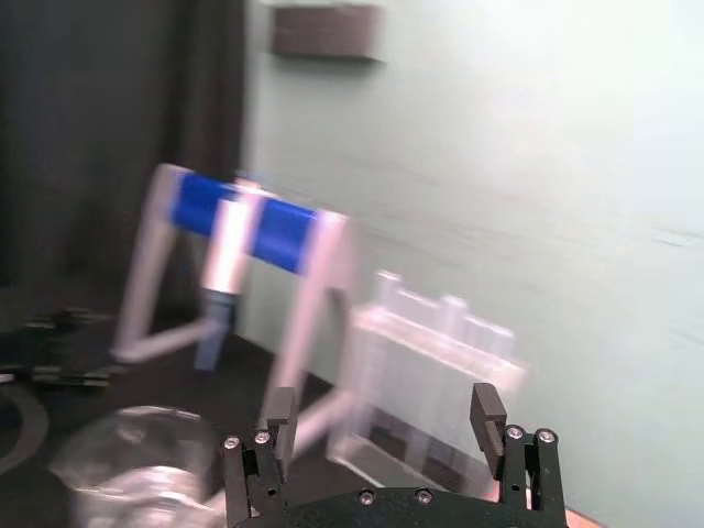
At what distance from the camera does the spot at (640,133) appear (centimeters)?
I'd say 60.2 cm.
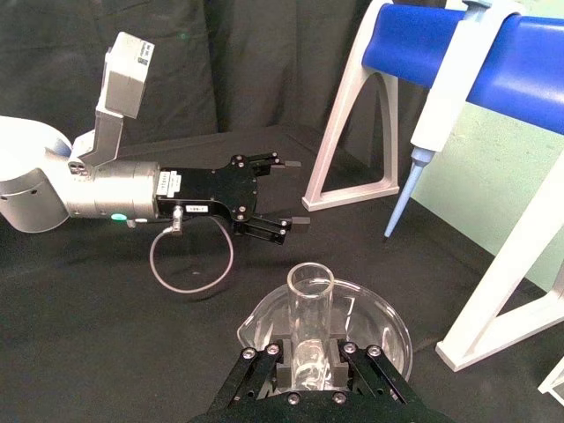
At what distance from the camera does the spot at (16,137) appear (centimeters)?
I'd say 29.7 cm.
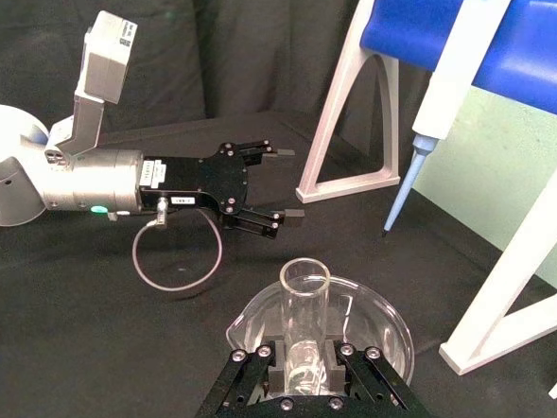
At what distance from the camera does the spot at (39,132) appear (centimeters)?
I'd say 33.9 cm.
